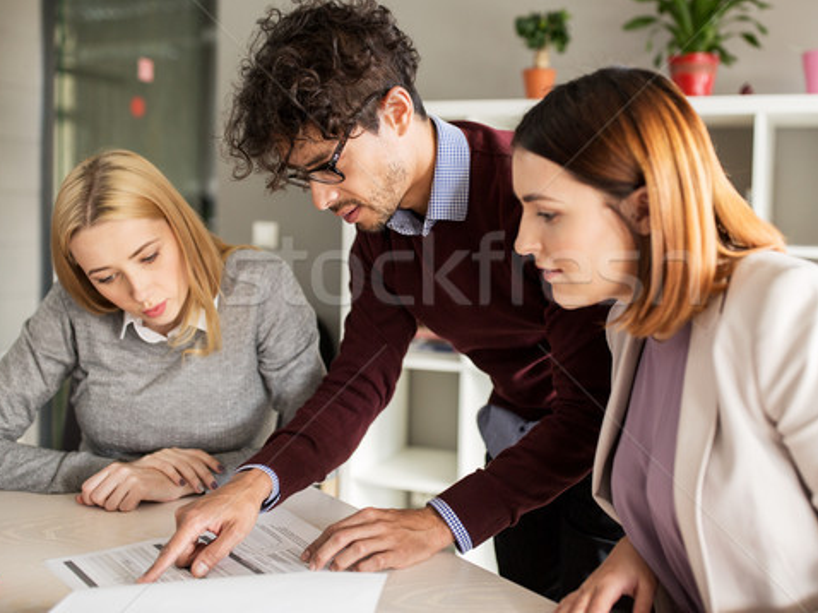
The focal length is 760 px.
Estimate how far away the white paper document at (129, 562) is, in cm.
89.9
